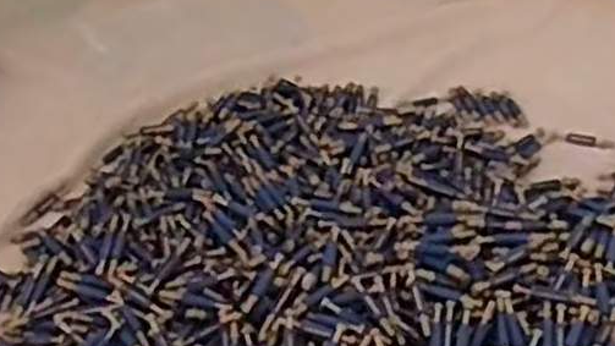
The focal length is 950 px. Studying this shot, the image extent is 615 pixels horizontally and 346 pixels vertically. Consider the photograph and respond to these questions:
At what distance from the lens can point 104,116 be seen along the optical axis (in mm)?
663

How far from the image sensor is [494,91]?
66.8 centimetres

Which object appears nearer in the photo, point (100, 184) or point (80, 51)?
point (100, 184)

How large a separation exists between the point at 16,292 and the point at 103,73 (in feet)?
0.717

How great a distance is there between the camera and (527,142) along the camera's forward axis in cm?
62.5

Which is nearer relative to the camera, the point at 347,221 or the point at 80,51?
the point at 347,221

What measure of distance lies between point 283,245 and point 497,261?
0.377 feet

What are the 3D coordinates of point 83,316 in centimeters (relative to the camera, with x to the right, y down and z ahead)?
(-12.2, 7.8, 51.5)

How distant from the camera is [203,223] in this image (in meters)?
0.554

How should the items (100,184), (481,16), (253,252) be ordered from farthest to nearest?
(481,16)
(100,184)
(253,252)

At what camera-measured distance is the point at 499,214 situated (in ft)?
1.762

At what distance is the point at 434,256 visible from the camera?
20.10 inches

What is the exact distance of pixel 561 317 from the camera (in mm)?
482

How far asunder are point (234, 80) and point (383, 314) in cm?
26.3

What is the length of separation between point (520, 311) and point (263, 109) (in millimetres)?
242

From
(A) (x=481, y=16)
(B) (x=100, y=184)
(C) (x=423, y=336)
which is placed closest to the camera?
(C) (x=423, y=336)

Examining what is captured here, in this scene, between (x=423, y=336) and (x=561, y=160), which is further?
(x=561, y=160)

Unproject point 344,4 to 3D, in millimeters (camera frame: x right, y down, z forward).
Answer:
(29, -134, 752)

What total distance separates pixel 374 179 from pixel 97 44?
28.2 centimetres

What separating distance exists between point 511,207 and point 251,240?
0.486 ft

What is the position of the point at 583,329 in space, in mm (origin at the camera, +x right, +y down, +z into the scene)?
(135, 77, 477)

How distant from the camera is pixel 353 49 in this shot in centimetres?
70.5

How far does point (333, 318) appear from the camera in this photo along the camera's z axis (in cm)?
48.4
